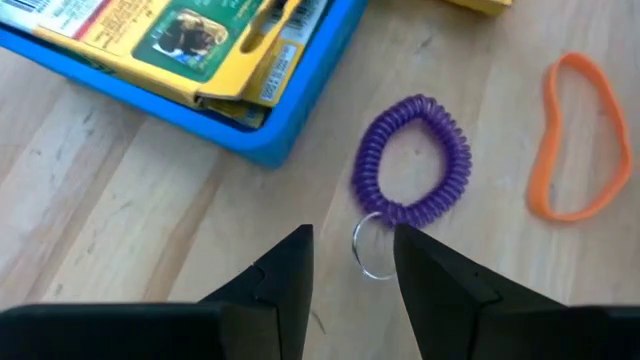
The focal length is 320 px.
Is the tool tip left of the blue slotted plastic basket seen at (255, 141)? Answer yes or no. no
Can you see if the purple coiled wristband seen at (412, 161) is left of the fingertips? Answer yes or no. no
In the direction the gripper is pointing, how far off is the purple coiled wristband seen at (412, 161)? about 33 mm
